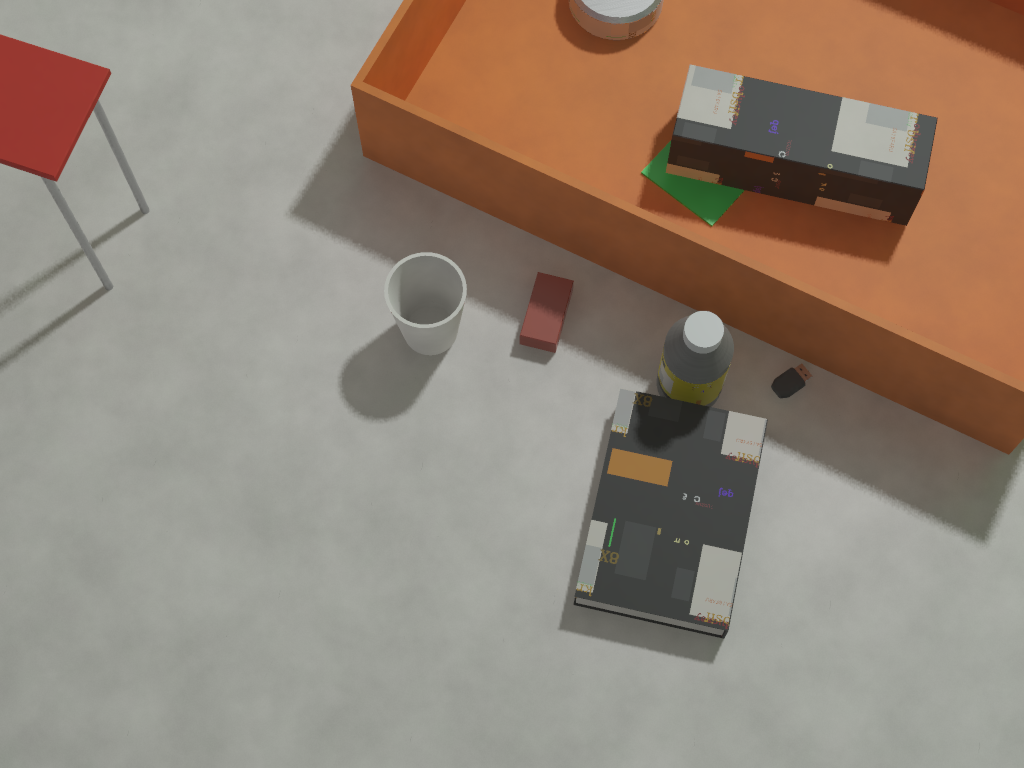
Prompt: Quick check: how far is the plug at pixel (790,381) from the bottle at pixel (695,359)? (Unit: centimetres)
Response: About 12 centimeters.

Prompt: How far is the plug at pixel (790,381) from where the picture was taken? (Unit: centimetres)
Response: Approximately 137 centimeters.

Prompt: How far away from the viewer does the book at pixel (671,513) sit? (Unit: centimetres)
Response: 131 centimeters or so.

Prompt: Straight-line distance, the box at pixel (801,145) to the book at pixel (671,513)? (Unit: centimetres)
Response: It comes to 33 centimeters.

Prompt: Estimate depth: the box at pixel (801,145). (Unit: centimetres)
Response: The camera is 138 centimeters from the box at pixel (801,145).

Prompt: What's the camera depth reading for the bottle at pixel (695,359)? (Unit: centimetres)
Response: Around 128 centimeters.

